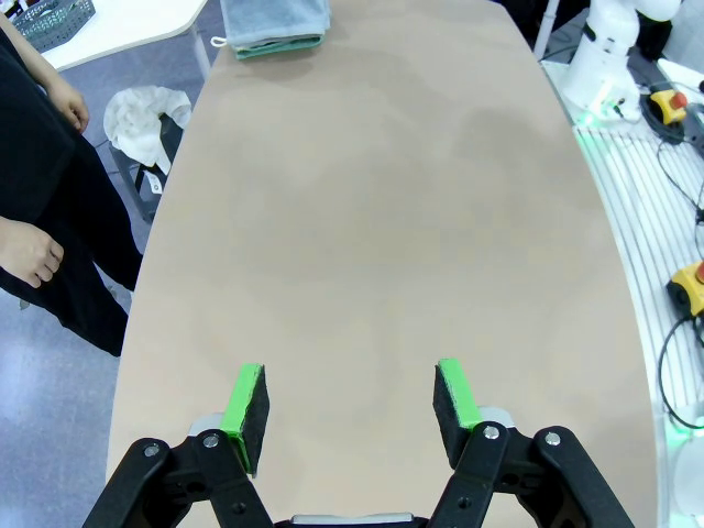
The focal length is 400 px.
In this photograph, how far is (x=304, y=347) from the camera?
15.60 inches

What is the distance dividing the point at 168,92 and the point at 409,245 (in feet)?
4.146

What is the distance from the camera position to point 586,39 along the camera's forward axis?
622 mm

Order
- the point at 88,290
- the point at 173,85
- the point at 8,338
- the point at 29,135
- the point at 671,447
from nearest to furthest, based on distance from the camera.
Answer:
the point at 671,447 → the point at 29,135 → the point at 88,290 → the point at 8,338 → the point at 173,85

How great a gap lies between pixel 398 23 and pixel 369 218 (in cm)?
47.9

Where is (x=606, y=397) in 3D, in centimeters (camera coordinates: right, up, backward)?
(27.4, -13.4, -35.0)

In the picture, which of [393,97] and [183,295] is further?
[393,97]

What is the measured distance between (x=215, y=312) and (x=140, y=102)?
117.9 centimetres

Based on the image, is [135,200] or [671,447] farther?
[135,200]

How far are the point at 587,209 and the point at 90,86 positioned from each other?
117.41 inches

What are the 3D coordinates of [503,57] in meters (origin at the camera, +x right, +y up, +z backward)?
(0.279, 0.389, -0.616)

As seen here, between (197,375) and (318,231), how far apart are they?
0.686 feet

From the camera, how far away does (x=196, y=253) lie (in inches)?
17.85

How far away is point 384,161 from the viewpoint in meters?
0.502

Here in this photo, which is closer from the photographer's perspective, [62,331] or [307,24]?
[307,24]

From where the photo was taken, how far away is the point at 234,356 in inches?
15.48

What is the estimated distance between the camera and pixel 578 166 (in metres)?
0.492

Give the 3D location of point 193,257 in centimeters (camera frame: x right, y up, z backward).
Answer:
(-18.6, 1.7, -45.0)

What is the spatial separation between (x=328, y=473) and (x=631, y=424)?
326mm

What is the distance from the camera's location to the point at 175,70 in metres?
2.099

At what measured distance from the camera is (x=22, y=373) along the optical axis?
1.279 meters

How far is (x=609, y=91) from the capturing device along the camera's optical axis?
0.666 meters

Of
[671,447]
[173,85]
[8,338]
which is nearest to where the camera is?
[671,447]
